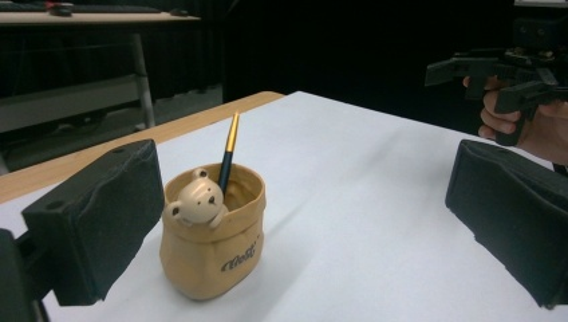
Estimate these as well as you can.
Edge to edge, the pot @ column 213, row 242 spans 75 mm.
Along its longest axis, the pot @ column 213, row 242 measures 106 mm.
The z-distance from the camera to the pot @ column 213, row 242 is 196 mm.
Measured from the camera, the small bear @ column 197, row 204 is 172 mm away.
